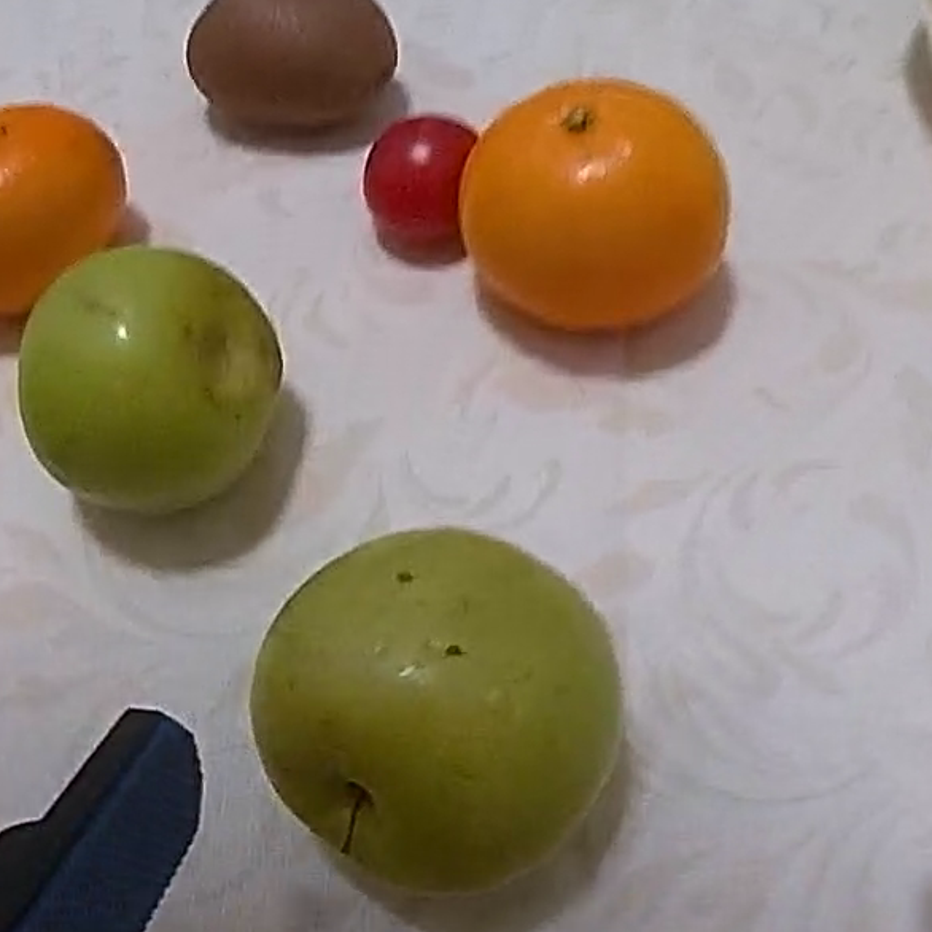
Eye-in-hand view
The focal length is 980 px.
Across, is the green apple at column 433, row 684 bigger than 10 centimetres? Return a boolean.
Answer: false
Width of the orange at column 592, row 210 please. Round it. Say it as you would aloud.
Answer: six centimetres
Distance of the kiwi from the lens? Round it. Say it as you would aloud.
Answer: twenty-four centimetres
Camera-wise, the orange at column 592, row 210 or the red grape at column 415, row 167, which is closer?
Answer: the orange
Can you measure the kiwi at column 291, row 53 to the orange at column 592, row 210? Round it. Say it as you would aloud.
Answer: eleven centimetres
